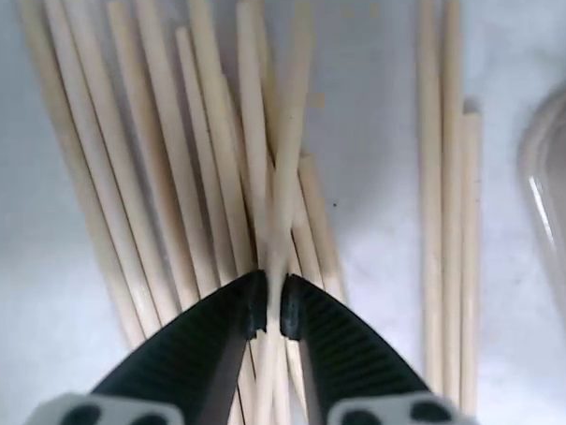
- Is the spot at (509, 198) at less than 20 cm from the camera?
[A] Yes
[B] No
- [A] Yes
- Depth-wise, the spot at (40, 256) or the spot at (428, 359): which comes first?
[A] the spot at (428, 359)
[B] the spot at (40, 256)
- [B] the spot at (40, 256)
- Depth of the spot at (470, 276) from the viewer?
[A] 9.7 cm
[B] 14.6 cm
- [B] 14.6 cm
- Using depth, how far is the spot at (557, 207) from the spot at (470, 276)?
[A] 3.6 cm
[B] 2.3 cm
- [A] 3.6 cm
